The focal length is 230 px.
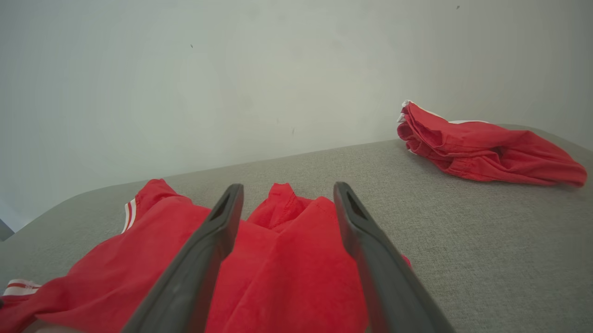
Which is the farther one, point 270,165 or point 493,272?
point 270,165

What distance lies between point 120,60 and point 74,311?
0.56 m

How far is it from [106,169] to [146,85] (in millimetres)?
309

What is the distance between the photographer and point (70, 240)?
1.031ft

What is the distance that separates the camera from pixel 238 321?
0.449 feet

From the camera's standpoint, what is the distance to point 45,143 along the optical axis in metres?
0.63

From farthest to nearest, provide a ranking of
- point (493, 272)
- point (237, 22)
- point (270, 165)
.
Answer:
point (237, 22) → point (270, 165) → point (493, 272)

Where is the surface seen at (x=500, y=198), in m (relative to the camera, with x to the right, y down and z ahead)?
(0.205, 0.033, 0.223)

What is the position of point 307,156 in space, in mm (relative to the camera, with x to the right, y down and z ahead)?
(20, -16, 404)

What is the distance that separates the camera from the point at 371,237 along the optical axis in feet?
0.25

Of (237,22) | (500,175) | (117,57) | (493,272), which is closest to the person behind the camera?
(493,272)

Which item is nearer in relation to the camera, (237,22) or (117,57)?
(237,22)

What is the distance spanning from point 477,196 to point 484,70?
0.38 meters

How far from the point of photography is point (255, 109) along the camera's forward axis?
53.7 cm

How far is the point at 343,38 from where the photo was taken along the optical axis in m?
0.46

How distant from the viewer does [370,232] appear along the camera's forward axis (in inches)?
3.08

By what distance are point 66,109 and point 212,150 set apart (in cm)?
41.1

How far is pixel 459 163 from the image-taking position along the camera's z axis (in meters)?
0.25

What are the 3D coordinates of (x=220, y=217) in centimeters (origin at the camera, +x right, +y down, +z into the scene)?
(-2.9, 2.0, 8.7)

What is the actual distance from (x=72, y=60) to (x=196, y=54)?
1.069 ft

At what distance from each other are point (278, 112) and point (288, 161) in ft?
0.60

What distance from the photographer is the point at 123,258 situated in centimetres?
19.3
